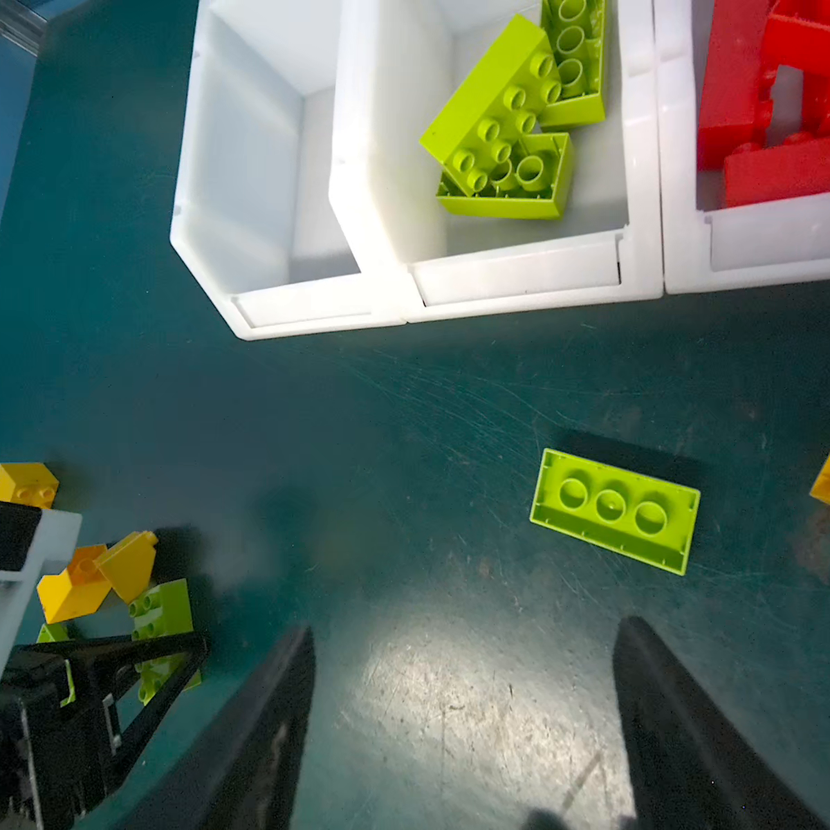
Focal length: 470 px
**Could you work out how far sideways the hand has to go to line up with the green lego at (x=625, y=511)? Measure in cm. Tell me briefly.**
I'd say 7.2 cm right.

**How much reach is still needed along the approach axis to get level with the green brick at (x=579, y=108)? Measure in cm. Tell me briefly.**
About 19.4 cm, forward only.

**How far should I advance the hand so its fingertips are level with the green lego at (x=625, y=511)? Measure in cm. Tell me briefly.**
The green lego at (x=625, y=511): 9.5 cm.

**Gripper needs to face the green brick at (x=579, y=108). What's the shift across and up/down? Measure in cm. Tell me briefly.**
5.9 cm right and 10.4 cm up in the gripper frame.

